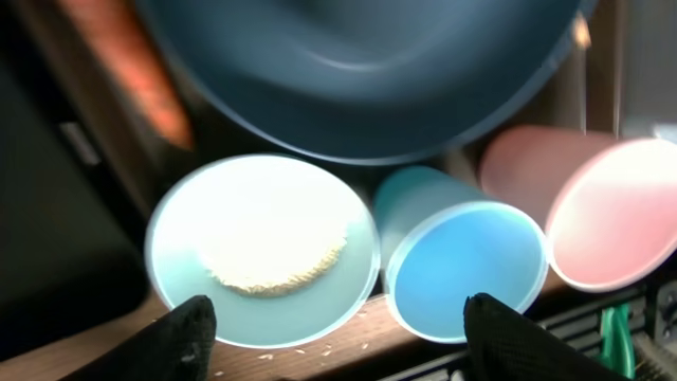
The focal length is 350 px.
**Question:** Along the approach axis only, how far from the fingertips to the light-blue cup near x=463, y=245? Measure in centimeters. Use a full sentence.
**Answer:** To be level with the light-blue cup near x=463, y=245, the gripper must still advance 9.3 cm.

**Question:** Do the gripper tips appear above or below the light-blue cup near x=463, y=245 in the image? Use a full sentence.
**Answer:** The gripper tips appear below the light-blue cup near x=463, y=245 in the image.

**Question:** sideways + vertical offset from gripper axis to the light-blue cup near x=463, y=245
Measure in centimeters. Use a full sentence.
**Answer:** Aligning the claw with the light-blue cup near x=463, y=245 in the tool frame takes 7.1 cm right and 4.3 cm down.

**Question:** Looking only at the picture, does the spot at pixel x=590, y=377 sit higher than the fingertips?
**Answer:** No.

